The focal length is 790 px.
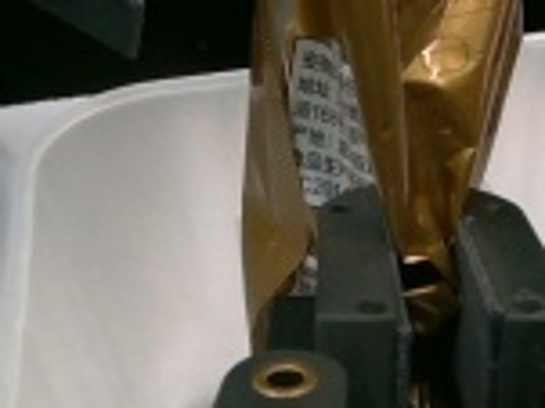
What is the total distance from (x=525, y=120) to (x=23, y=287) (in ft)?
0.38

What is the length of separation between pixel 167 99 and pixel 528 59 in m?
0.08

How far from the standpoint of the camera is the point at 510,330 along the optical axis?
7.4cm

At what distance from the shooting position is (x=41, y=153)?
153 mm

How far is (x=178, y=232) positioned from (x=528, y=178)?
85 millimetres

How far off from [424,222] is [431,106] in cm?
1.4

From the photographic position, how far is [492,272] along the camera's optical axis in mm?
81

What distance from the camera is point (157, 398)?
211 millimetres

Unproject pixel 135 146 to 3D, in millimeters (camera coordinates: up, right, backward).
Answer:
(12, -28, -170)

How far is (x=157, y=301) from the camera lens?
0.19m

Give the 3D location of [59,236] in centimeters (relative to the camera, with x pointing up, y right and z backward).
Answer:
(-0.6, -4.0, -15.3)

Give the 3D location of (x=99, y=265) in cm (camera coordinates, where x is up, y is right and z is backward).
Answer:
(-1.3, -3.7, -17.4)

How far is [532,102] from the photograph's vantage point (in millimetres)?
177

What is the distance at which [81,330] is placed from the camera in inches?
6.30

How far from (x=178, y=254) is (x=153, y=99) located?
0.04 m

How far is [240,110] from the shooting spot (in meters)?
0.17

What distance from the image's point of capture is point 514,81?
17.4 centimetres

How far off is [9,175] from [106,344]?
0.15 m
